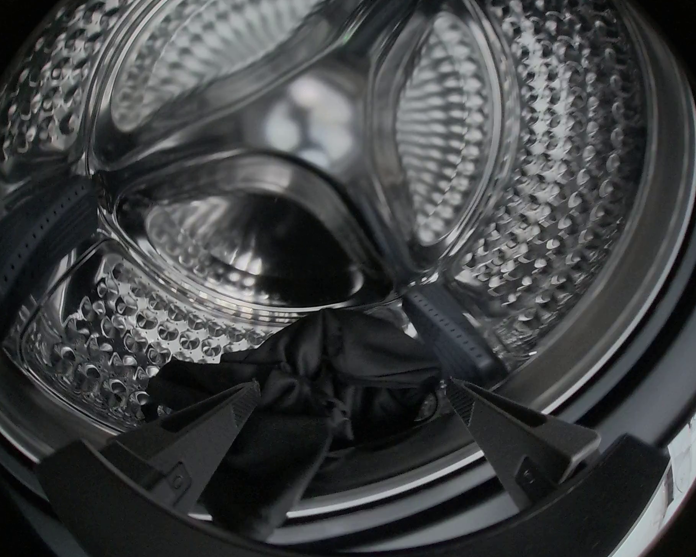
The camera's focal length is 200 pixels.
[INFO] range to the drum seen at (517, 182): 8.3 inches
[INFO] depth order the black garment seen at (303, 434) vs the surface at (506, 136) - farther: The surface at (506, 136)
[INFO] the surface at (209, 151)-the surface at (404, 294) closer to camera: The surface at (209, 151)
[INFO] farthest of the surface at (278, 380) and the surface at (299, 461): The surface at (278, 380)
